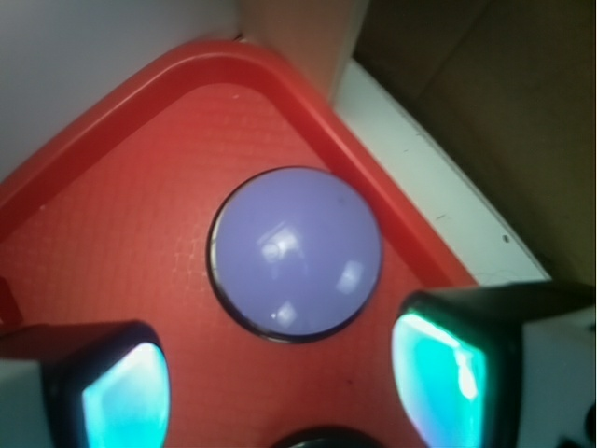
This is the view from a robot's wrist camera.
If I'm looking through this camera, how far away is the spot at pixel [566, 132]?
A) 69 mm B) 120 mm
B) 120 mm
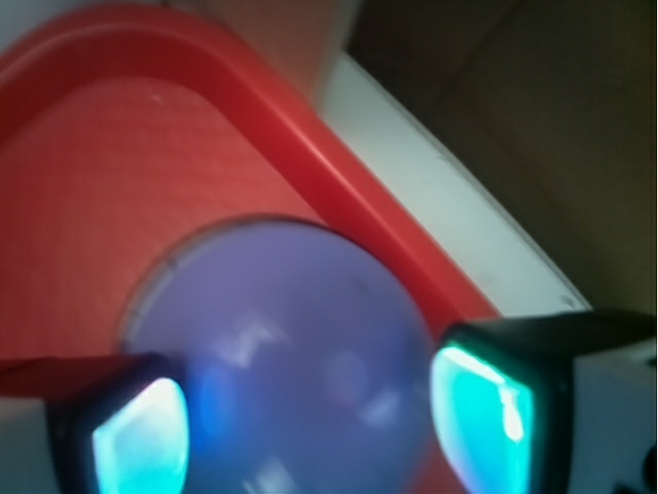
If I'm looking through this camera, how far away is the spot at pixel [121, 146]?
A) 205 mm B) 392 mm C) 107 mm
C) 107 mm
